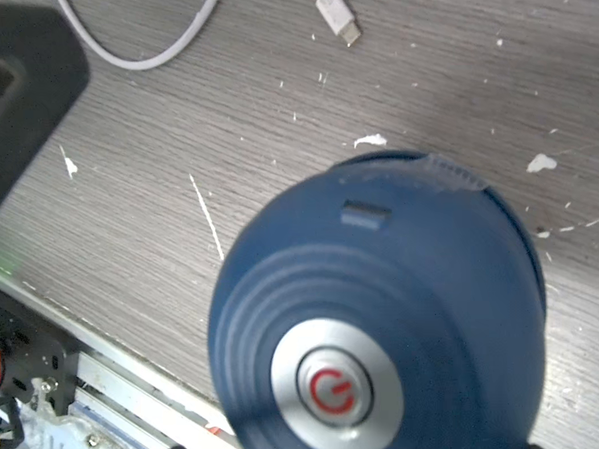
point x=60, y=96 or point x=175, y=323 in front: point x=60, y=96
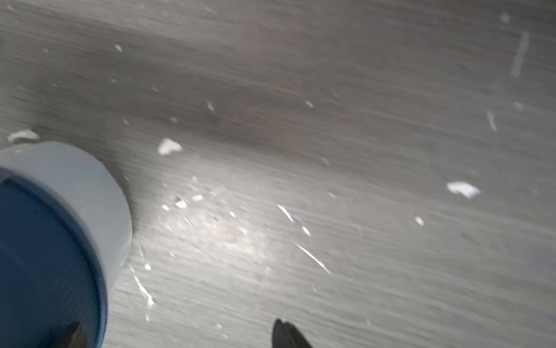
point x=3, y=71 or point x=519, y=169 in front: point x=3, y=71
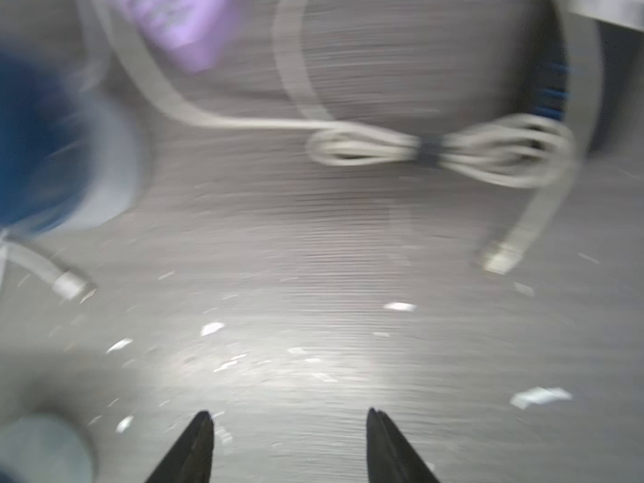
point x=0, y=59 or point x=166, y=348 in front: point x=0, y=59
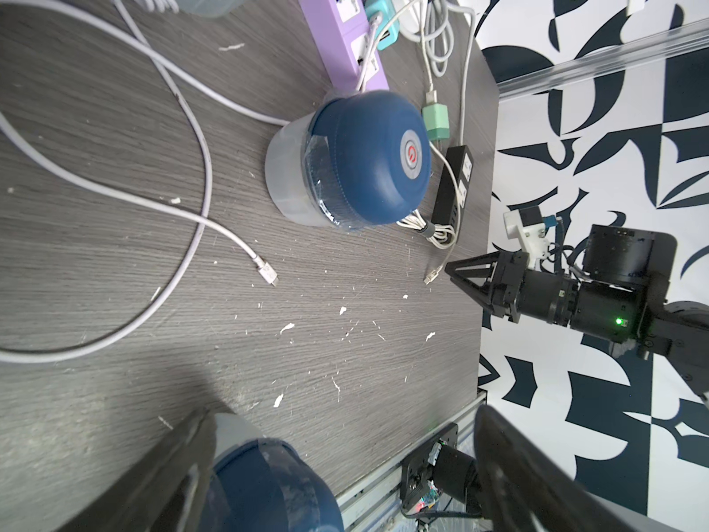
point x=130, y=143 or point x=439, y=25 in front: point x=130, y=143
